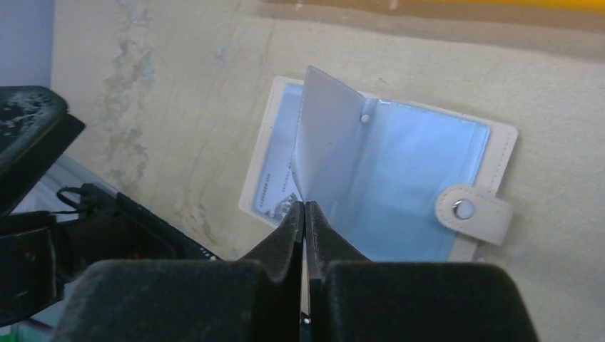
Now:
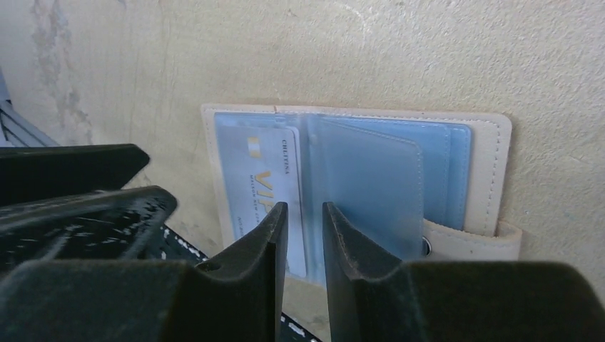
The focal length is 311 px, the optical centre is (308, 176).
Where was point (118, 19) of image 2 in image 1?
[211, 72]
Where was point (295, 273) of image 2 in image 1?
hidden
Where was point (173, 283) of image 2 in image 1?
on the gripper
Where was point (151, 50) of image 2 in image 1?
[240, 98]
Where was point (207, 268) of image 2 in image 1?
on the gripper
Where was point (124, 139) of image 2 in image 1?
[185, 171]
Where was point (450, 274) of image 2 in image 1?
on the gripper
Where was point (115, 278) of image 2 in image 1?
on the gripper
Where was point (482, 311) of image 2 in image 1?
on the gripper
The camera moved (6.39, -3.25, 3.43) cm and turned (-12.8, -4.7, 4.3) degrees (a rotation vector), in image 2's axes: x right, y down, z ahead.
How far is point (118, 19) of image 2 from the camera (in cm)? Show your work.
In image 1: (211, 72)
Lens distortion: small
Corrected for the turn = (211, 72) rotated by (12.8, 4.7, -4.3) degrees = (219, -2)
Disparity in x = 219 - 118 = 101 px
Pixels from centre = 219 - 308 = -89 px
Depth = (focal length × move right - pixels from centre × move ahead) / disparity = (311 × 6.39 - (-89) × 3.43) / 101 = (1987.29 - (-305.27)) / 101 = 2292.56 / 101 = 22.7 cm
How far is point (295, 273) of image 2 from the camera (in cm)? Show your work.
In image 1: hidden, so can't triangulate
Depth by eye ≈ 18.1 cm
